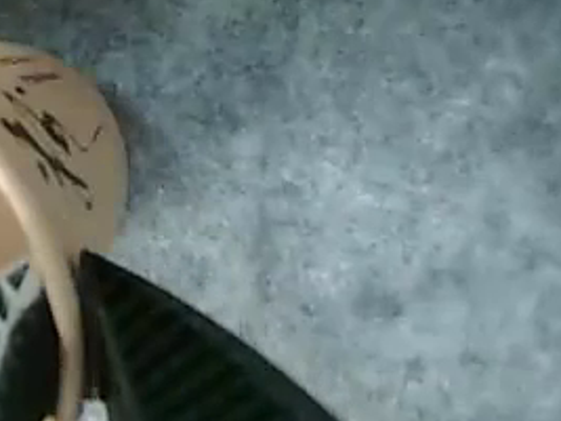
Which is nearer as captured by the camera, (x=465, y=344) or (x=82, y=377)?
(x=82, y=377)

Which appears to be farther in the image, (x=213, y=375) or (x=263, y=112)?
(x=263, y=112)

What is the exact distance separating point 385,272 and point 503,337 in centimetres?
2.6

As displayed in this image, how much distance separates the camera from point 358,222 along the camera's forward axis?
0.199 metres

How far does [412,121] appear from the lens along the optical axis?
19.2 cm

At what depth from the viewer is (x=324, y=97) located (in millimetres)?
193

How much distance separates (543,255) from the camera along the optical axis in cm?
19.8

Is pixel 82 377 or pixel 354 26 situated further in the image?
pixel 354 26

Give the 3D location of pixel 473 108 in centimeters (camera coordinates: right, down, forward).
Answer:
(3.6, -2.0, 19.0)

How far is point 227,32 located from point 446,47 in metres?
0.042

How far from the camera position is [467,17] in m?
0.184

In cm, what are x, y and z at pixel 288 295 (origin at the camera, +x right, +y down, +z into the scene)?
(0.2, 1.8, 20.5)

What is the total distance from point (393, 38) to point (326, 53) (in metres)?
0.013

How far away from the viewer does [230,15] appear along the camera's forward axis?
191mm

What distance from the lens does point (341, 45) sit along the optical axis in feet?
0.624

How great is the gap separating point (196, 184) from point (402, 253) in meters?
0.043

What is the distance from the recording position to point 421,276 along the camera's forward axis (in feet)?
0.662

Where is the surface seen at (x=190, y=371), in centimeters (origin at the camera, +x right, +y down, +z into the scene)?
(-1.0, 1.7, 10.3)

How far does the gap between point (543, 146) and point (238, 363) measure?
0.344ft

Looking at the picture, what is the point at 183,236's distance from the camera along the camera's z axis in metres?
0.204
